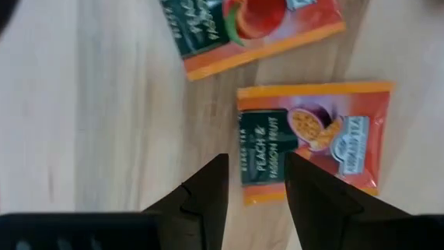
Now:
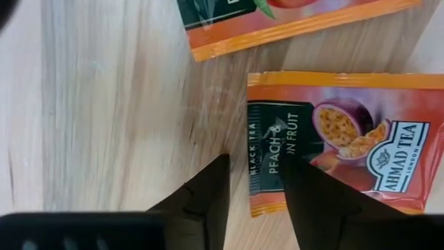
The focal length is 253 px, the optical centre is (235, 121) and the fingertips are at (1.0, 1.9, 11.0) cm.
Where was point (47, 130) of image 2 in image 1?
[79, 143]
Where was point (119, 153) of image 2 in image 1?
[136, 157]
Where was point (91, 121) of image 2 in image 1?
[114, 133]
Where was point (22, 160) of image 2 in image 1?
[61, 168]
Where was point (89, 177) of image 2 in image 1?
[112, 179]
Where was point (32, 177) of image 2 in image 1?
[68, 182]
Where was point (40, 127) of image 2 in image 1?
[73, 141]
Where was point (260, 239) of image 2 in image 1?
[253, 225]
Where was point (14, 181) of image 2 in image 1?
[53, 184]
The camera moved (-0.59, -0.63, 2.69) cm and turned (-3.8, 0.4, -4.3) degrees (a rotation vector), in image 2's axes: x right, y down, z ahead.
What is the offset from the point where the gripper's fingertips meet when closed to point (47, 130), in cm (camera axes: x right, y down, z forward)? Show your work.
In image 1: (79, 143)
Lens distortion: small
With the camera's turn undone = (79, 143) rotated by (3.8, -0.4, 4.3) degrees = (76, 114)
Parallax in x = 76 - 47 = 29 px
Pixels from centre = 76 - 235 = -159 px
Depth = (focal length * move right - pixels from centre * move ahead) / parallax = (253 * (-0.59) - (-159) * 2.69) / 29 = (-149.27 - (-427.71)) / 29 = 278.44 / 29 = 9.6 cm
Right of the camera = (x - centre x) * depth / focal length = (47 - 235) * 9.6 / 253 = -7.1 cm
Down from the camera = (y - centre y) * depth / focal length = (130 - 121) * 9.6 / 253 = 0.3 cm
Offset = (right, down, depth) - fingertips = (-7.1, 0.3, 9.6) - (1.0, 1.9, 11.0) = (-8.1, -1.6, -1.4) cm
Would the fingertips close on that exact spot? no
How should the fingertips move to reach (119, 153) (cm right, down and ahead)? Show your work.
In image 1: (136, 157)
Lens distortion: small
With the camera's turn undone = (136, 157) rotated by (3.8, -0.4, 4.3) degrees = (133, 133)
Parallax in y = 133 - 153 = -20 px
Pixels from centre = 133 - 121 = 12 px
Depth = (focal length * move down - pixels from centre * move ahead) / parallax = (253 * (-0.63) - 12 * 2.69) / (-20) = (-159.39 - 32.28) / (-20) = -191.67 / (-20) = 9.6 cm
Right of the camera = (x - centre x) * depth / focal length = (119 - 235) * 9.6 / 253 = -4.4 cm
Down from the camera = (y - centre y) * depth / focal length = (153 - 121) * 9.6 / 253 = 1.2 cm
Offset = (right, down, depth) - fingertips = (-4.4, 1.2, 9.6) - (1.0, 1.9, 11.0) = (-5.4, -0.7, -1.4) cm
Would the fingertips close on that exact spot? no
